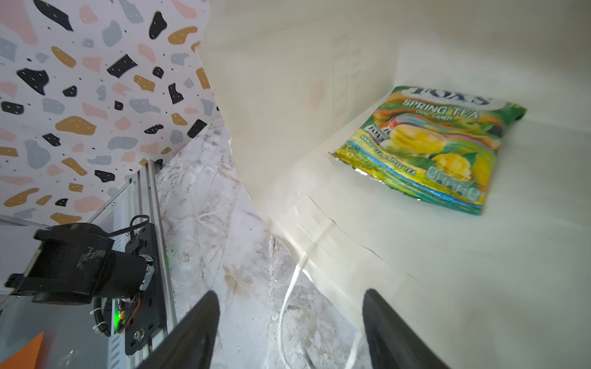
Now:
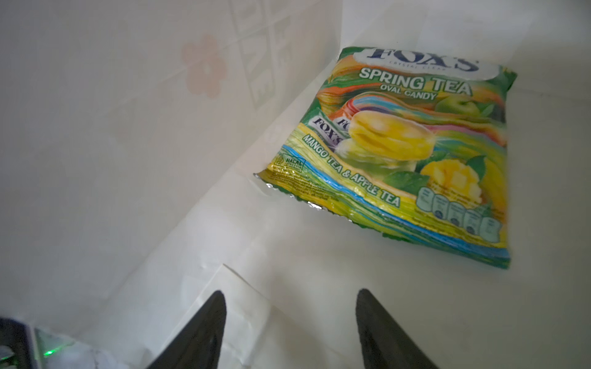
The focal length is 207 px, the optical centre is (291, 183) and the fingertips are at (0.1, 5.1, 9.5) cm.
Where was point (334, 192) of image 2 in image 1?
[376, 167]
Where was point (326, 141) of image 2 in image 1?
[374, 139]
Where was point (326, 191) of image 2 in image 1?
[370, 166]
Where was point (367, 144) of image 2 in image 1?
[401, 143]
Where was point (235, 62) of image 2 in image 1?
[329, 93]
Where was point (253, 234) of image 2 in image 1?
[324, 184]
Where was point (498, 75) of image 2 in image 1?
[502, 108]
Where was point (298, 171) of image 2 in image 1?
[355, 153]
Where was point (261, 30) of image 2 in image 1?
[344, 77]
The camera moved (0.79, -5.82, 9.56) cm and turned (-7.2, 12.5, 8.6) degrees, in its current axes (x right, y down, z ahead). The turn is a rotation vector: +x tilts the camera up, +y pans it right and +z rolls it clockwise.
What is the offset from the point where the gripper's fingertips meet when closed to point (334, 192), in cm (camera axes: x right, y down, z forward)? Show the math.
Same point in image 1: (376, 167)
Lens distortion: small
Without the rotation = (376, 167) rotated by (7.2, -12.5, -8.6) degrees = (323, 133)
Shift in y = 133 - 192 = -59 px
Pixels from centre = 133 - 183 = -50 px
Depth = (focal length · move down - pixels from centre · move ahead) / shift = (207 · (-5.82) - (-50) · 9.56) / (-59) = (-1204.74 - (-478)) / (-59) = -726.74 / (-59) = 12.3 cm
Right of the camera = (x - centre x) · depth / focal length = (334 - 291) · 12.3 / 207 = 2.6 cm
Down from the camera = (y - centre y) · depth / focal length = (192 - 183) · 12.3 / 207 = 0.5 cm
From the fingertips = (right, down, depth) - fingertips = (2.6, 0.5, 12.3) - (0.1, 5.1, 9.5) = (2.5, -4.6, 2.8) cm
Between the fingers? no
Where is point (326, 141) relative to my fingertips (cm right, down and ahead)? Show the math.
Same point in image 1: (374, 139)
Lens distortion: small
Without the rotation = (374, 139) rotated by (7.2, -12.5, -8.6) degrees = (318, 106)
Shift in y = 106 - 141 = -35 px
Pixels from centre = 106 - 183 = -77 px
Depth = (focal length · move down - pixels from centre · move ahead) / shift = (207 · (-5.82) - (-77) · 9.56) / (-35) = (-1204.74 - (-736.12)) / (-35) = -468.62 / (-35) = 13.4 cm
Right of the camera = (x - centre x) · depth / focal length = (326 - 291) · 13.4 / 207 = 2.3 cm
Down from the camera = (y - centre y) · depth / focal length = (141 - 183) · 13.4 / 207 = -2.7 cm
From the fingertips = (right, down, depth) - fingertips = (2.3, -2.7, 13.4) - (0.1, 5.1, 9.5) = (2.2, -7.8, 3.9) cm
Between the fingers? no
